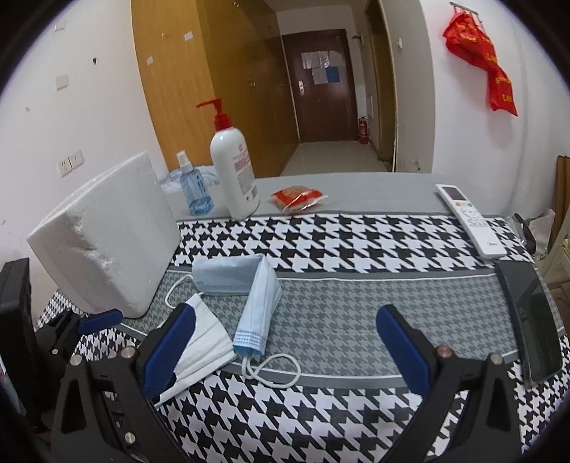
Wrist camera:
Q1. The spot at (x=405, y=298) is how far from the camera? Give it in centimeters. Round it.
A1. 19 cm

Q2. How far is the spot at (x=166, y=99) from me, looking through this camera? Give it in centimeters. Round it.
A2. 111 cm

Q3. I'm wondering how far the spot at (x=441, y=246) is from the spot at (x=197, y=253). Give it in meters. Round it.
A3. 0.34 m

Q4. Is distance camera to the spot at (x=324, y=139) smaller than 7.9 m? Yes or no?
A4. Yes

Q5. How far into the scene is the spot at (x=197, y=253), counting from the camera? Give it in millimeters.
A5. 305 mm

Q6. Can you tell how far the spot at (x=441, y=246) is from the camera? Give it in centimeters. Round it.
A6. 23 cm

